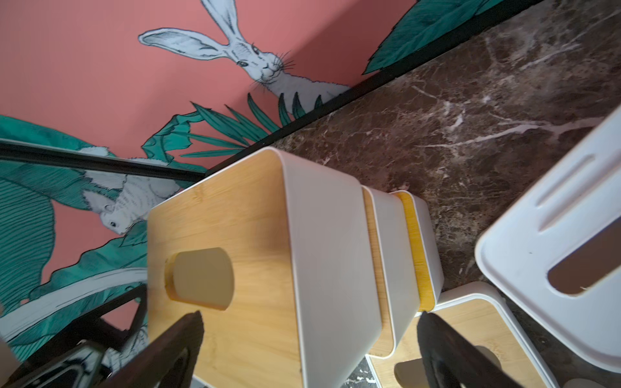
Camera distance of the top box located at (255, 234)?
Roughly 11.8 cm
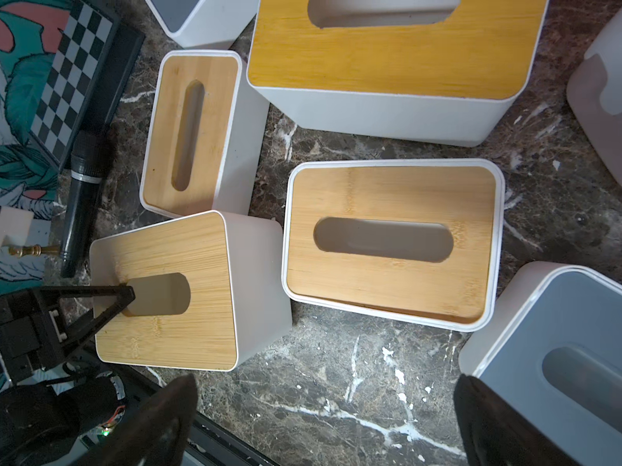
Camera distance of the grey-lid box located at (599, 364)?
Roughly 16.2 cm
